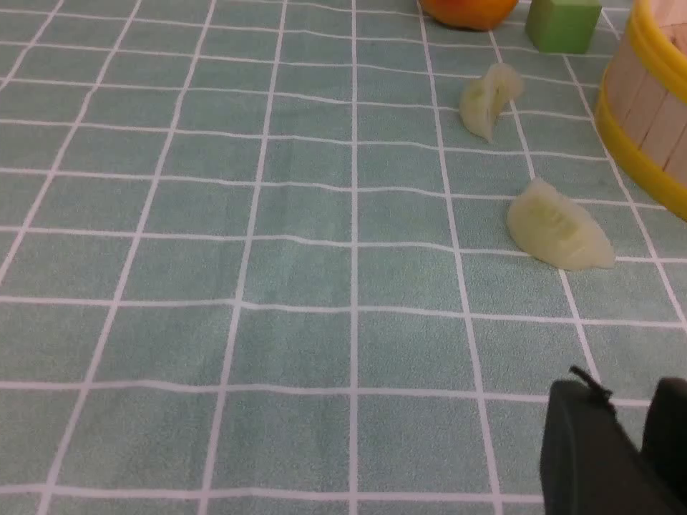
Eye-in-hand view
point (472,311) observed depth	27.4 centimetres
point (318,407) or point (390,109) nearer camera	Point (318,407)
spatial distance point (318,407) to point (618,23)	40.0 centimetres
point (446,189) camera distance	33.0 centimetres
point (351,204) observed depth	31.8 centimetres
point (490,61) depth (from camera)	42.8 centimetres
